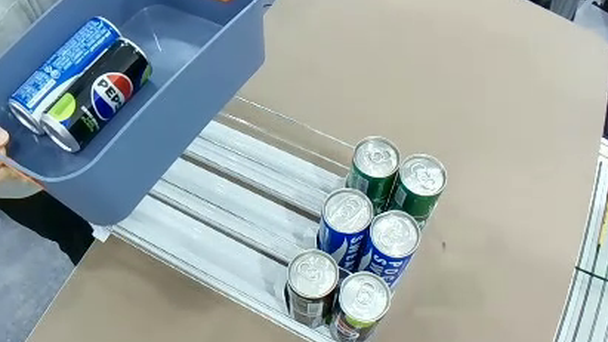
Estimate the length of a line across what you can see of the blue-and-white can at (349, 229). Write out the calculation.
Real size ≈ 4.8 cm
Edge pixels: (321, 222), (367, 234)
Apparent size = √((367 − 321)² + (234 − 222)²) = 48 px
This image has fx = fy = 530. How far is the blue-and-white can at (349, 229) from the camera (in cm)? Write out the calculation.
Distance from the camera = focal length × real size ÷ apparent size = 530 × 4.8 ÷ 48 = 53.0 cm
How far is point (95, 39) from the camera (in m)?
0.499
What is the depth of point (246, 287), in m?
0.646
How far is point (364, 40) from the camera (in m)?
0.796
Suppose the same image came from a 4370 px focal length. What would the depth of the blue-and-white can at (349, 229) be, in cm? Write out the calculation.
Distance from the camera = focal length × real size ÷ apparent size = 4370 × 4.8 ÷ 48 = 437.0 cm
